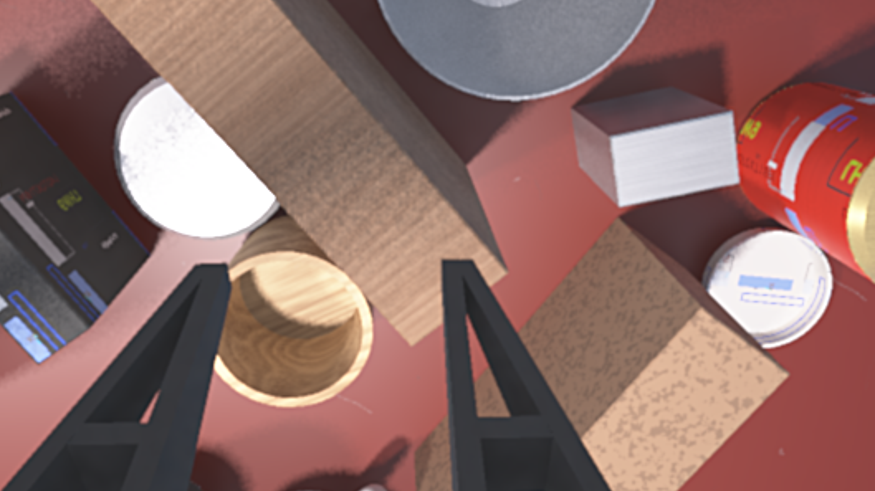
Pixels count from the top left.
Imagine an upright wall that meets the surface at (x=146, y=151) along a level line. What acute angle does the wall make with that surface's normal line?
0°

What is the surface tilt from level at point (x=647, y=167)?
0°

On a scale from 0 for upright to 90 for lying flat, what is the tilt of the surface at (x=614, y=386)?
0°

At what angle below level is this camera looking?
69°

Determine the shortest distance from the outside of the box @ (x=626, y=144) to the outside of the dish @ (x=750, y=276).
6 cm

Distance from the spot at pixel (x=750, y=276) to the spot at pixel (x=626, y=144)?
15 cm

